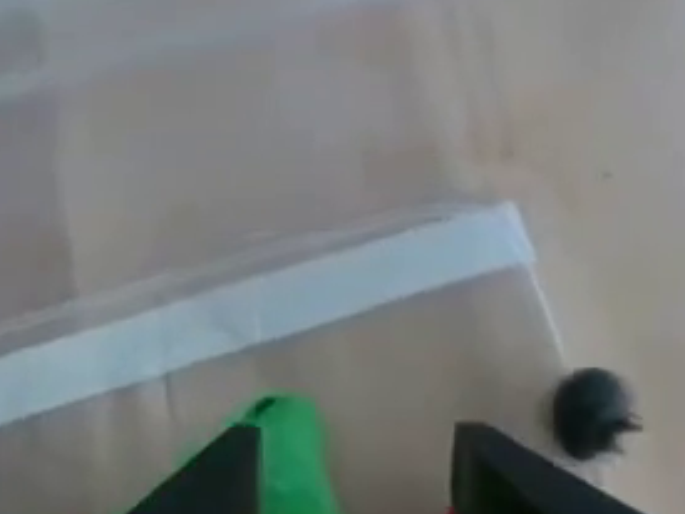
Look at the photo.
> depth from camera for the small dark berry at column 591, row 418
Maybe 141 millimeters.
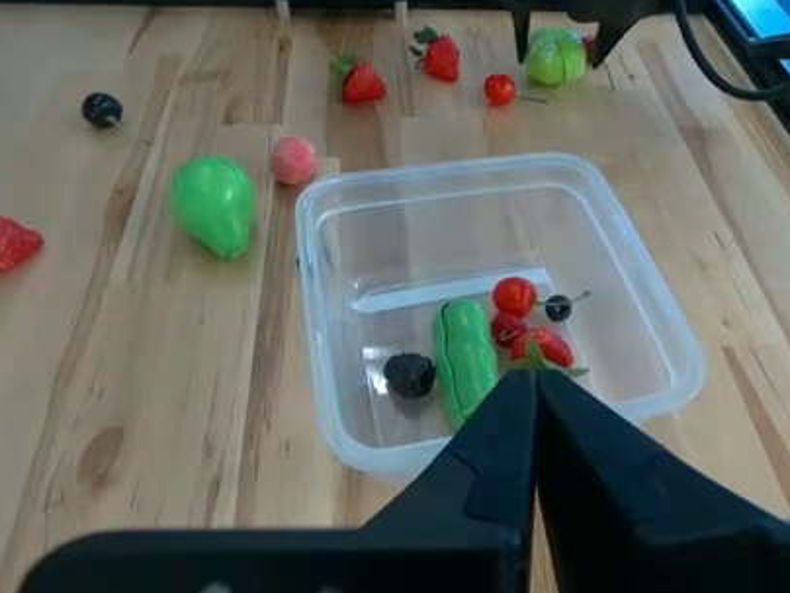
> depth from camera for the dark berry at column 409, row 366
Maybe 327 millimeters.
